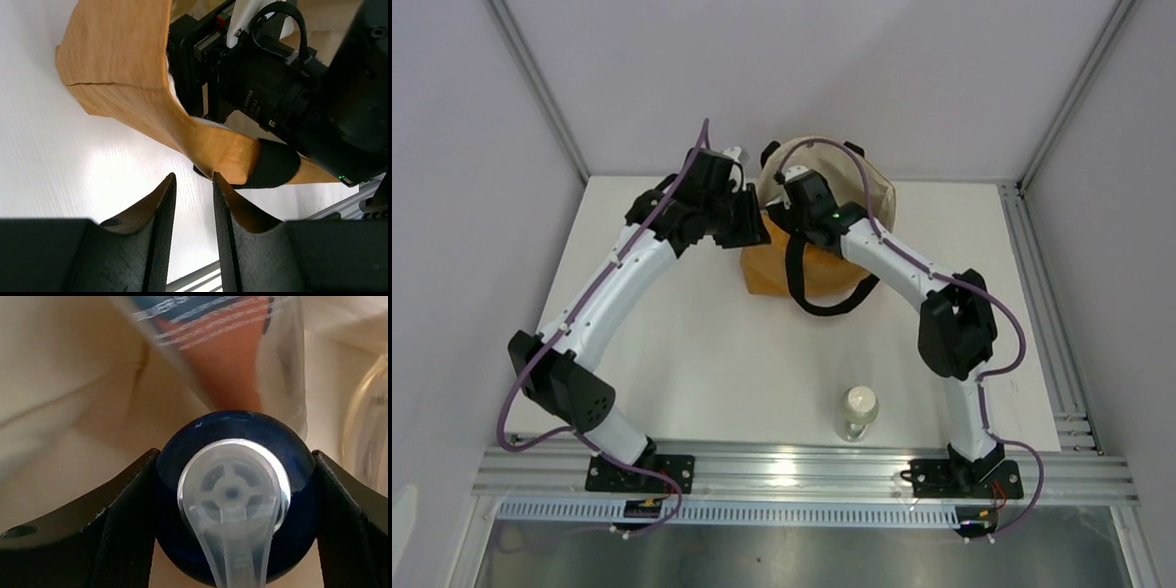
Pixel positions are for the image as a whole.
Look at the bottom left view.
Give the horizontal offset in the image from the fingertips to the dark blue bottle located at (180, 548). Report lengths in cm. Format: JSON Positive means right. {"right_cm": -1.7}
